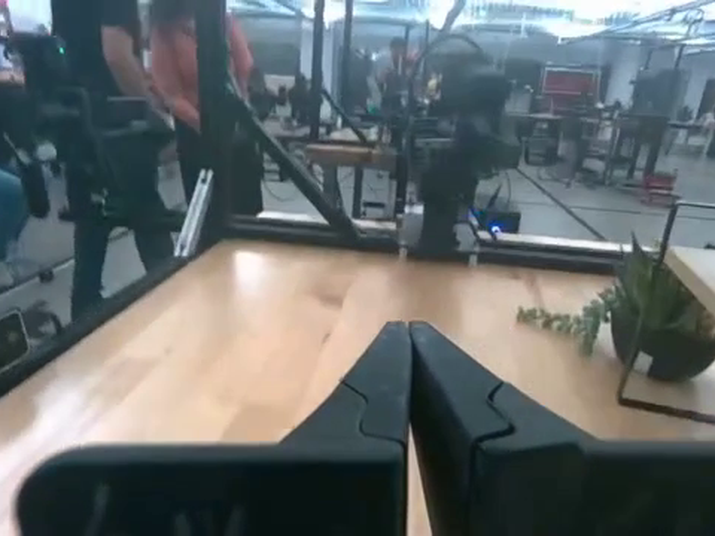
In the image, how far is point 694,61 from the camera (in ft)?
11.525

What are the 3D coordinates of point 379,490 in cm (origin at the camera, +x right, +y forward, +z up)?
(0.2, 3.4, -1.6)

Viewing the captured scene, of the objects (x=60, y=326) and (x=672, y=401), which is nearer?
(x=672, y=401)

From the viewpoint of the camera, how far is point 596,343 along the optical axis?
519 mm

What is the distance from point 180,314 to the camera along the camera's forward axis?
0.534 m

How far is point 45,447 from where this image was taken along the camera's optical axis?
0.339 meters

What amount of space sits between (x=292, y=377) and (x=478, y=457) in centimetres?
38.5

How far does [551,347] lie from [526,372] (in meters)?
0.065

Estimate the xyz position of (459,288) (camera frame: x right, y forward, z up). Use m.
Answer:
(0.136, 0.648, -0.027)

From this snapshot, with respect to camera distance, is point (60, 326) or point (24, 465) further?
point (60, 326)

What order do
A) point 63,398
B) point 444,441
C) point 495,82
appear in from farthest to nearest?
1. point 495,82
2. point 63,398
3. point 444,441

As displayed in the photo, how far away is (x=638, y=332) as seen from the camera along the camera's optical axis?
1.441 feet

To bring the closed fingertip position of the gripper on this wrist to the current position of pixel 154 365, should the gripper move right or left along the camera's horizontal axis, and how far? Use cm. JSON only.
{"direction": "left", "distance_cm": 19.6}

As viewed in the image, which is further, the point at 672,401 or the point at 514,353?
the point at 514,353

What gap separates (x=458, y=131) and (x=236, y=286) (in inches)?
12.96

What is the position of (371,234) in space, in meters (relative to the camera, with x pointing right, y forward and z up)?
(0.022, 0.770, 0.053)

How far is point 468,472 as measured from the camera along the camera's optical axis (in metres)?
0.066

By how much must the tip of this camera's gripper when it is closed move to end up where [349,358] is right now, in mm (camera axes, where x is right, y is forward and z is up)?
(-20, 358, -68)

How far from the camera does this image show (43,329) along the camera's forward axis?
451 mm

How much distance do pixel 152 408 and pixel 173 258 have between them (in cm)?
34.9

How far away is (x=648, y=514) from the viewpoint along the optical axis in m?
0.035

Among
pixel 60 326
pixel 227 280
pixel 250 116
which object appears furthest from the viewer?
pixel 250 116

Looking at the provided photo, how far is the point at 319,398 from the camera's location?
40.7cm

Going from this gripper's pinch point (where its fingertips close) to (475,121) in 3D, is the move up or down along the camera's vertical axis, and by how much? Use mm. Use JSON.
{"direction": "up", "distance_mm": 185}

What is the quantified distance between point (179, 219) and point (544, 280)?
589 millimetres

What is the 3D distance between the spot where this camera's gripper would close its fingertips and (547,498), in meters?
0.065

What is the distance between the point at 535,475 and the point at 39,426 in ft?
1.347
